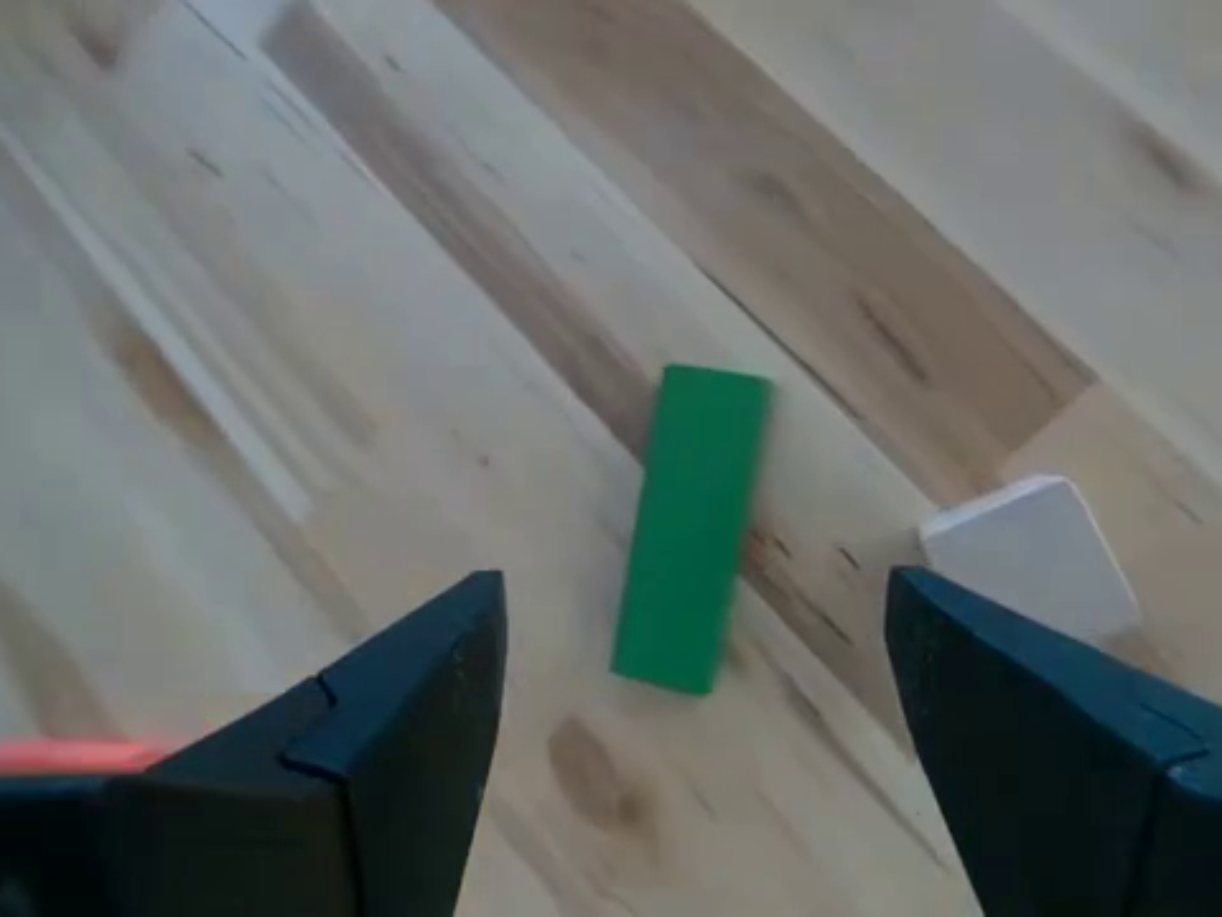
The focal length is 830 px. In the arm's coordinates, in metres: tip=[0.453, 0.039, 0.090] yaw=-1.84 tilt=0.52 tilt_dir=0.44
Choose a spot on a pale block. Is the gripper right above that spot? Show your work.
Pale block: pixel (1029, 554)
Where the gripper would land: (811, 551)
Error right in the picture ≈ 0.046 m
Error up in the picture ≈ 0.002 m
Picture right, in the arm's axes = (cos(yaw), sin(yaw)) = (cos(-1.84), sin(-1.84)) = (-0.266, -0.964)
Picture up, in the arm's axes = (-sin(yaw), cos(yaw)) = (0.964, -0.266)
Move = error right × picture right + error up × picture up = 0.046 × (-0.266, -0.964) + 0.002 × (0.964, -0.266) = (-0.010, -0.045) m
New position = tip + move = (0.453, 0.039) + (-0.010, -0.045) = (0.443, -0.006) m
Distance to move = √((-0.010)² + (-0.045)²) = 0.046 m
Lined up (within 0.02 m)? 0.046 ≥ 0.02, so no
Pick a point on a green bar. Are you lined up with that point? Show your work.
Green bar: pixel (693, 531)
Where the gripper would land: (811, 551)
Error right in the picture ≈ -0.023 m
Error up in the picture ≈ 0.006 m
Picture right, in the arm's axes = (cos(yaw), sin(yaw)) = (cos(-1.84), sin(-1.84)) = (-0.266, -0.964)
Picture up, in the arm's axes = (-sin(yaw), cos(yaw)) = (0.964, -0.266)
Move = error right × picture right + error up × picture up = -0.023 × (-0.266, -0.964) + 0.006 × (0.964, -0.266) = (0.012, 0.021) m
New position = tip + move = (0.453, 0.039) + (0.012, 0.021) = (0.465, 0.060) m
Distance to move = √(0.012² + 0.021²) = 0.024 m
Lined up (within 0.02 m)? 0.024 ≥ 0.02, so no
